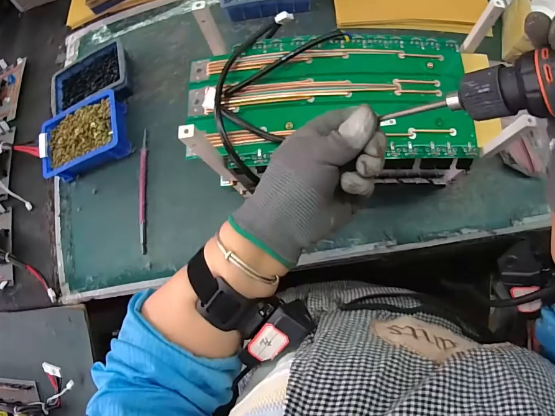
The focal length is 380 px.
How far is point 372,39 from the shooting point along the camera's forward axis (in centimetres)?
36.8

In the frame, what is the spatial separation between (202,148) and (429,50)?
0.830 feet

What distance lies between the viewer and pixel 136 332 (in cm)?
29.3

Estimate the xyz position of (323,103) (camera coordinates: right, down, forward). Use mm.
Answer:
(43, -104, 366)

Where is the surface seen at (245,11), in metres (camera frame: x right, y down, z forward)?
(-0.060, -0.312, 0.551)

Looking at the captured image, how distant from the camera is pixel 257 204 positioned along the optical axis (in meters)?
0.286

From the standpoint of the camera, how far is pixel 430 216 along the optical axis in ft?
1.631

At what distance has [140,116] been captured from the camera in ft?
1.873

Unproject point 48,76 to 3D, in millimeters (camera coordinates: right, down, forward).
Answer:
(-461, -268, 628)

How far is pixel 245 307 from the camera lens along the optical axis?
292 millimetres

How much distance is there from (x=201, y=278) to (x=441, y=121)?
0.878ft

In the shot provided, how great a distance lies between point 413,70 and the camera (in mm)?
358

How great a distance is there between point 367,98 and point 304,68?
71 millimetres

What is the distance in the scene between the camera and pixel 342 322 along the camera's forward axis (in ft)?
0.966

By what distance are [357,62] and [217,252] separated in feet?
0.768

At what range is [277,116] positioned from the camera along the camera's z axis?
0.373 meters

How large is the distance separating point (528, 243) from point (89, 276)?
22.70 inches
